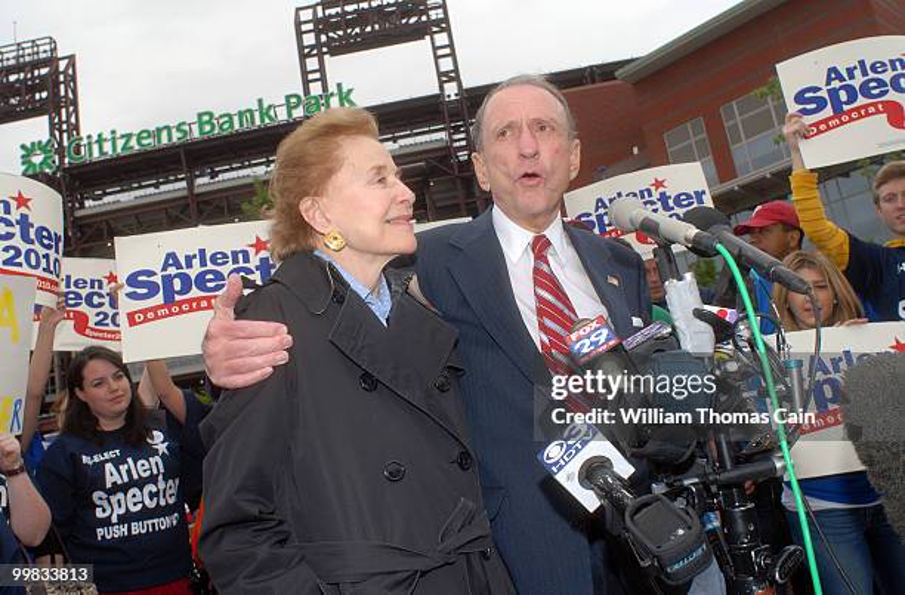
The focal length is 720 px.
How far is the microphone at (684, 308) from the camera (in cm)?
157.3
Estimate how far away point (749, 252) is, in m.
1.64
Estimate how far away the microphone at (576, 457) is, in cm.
148.5
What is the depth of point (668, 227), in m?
1.77
